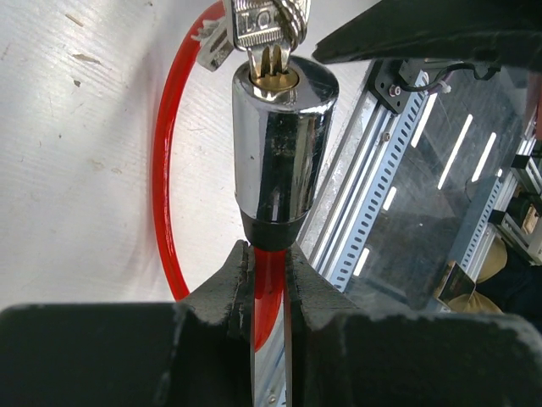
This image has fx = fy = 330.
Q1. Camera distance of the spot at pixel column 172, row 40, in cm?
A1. Looks like 23.3 cm.

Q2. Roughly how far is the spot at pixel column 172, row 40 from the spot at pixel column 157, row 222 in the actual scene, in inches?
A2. I get 5.2 in.

